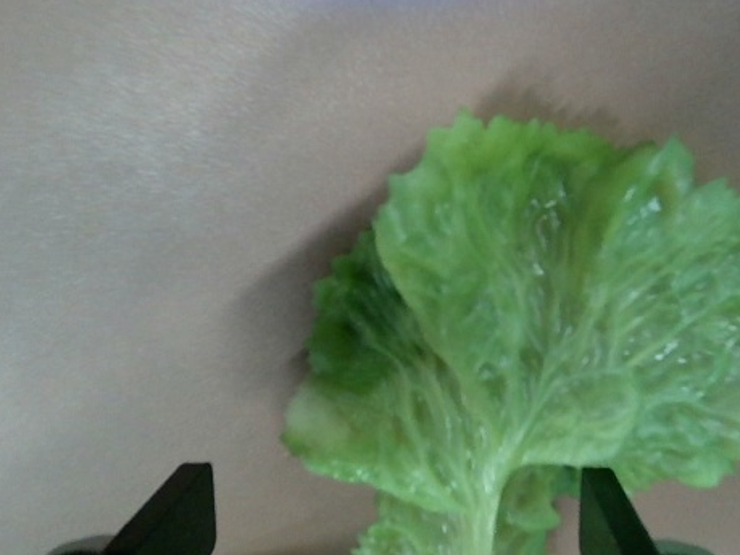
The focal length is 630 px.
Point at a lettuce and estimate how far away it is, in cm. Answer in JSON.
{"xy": [553, 307], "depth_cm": 13.5}
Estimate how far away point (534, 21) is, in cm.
12.4
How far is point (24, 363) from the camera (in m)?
0.170
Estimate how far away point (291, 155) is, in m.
0.139
